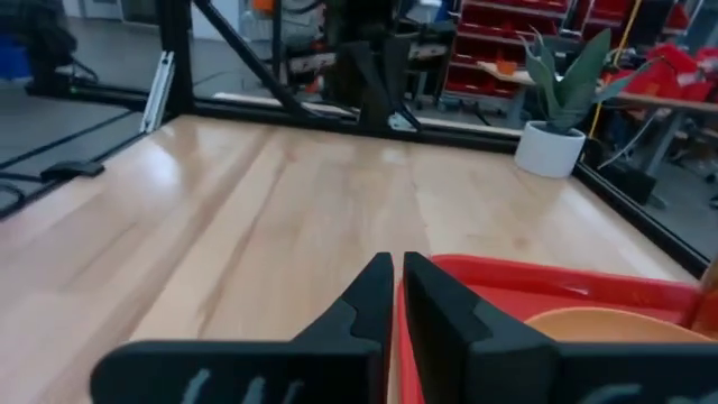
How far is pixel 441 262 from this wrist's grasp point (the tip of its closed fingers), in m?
0.236

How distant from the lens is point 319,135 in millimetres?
659

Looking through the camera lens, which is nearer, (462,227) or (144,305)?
(144,305)

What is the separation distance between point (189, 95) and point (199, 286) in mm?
473

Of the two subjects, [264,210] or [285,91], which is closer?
[264,210]

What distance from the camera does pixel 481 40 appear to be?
341.4 centimetres

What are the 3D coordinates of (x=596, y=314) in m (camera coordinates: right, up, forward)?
(0.180, -0.086, 0.274)

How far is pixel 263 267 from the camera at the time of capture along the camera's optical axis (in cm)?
32.5

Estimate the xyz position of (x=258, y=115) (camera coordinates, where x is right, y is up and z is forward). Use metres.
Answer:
(-0.189, 0.162, 0.669)

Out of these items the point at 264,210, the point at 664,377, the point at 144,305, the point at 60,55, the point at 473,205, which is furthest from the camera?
the point at 60,55

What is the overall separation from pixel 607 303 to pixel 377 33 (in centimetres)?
34.6

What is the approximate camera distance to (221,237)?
1.166 feet

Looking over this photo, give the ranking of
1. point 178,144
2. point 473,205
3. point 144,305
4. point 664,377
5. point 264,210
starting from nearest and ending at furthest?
point 664,377
point 144,305
point 264,210
point 473,205
point 178,144

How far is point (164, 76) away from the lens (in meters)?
0.595

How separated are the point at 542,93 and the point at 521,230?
0.882 feet

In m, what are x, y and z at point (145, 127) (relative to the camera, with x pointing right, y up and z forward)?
(-0.340, 0.119, 0.567)

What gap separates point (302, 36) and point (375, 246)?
0.743 ft

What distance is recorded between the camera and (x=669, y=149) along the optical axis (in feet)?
11.736

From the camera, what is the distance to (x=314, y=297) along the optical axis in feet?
0.984

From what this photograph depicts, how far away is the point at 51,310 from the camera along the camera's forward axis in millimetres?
257

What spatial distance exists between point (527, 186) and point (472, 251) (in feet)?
0.789

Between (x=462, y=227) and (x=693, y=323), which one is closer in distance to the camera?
(x=693, y=323)

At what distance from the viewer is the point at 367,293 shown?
0.246 feet

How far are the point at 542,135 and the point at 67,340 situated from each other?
63.8cm

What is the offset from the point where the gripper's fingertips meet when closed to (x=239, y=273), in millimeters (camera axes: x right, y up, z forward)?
(-116, -43, 206)

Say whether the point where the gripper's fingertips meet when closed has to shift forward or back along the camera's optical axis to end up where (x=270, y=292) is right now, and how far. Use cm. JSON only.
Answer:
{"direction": "forward", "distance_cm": 19.1}

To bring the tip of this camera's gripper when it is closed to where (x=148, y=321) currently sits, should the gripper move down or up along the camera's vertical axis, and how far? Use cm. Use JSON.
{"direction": "down", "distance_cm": 6.7}
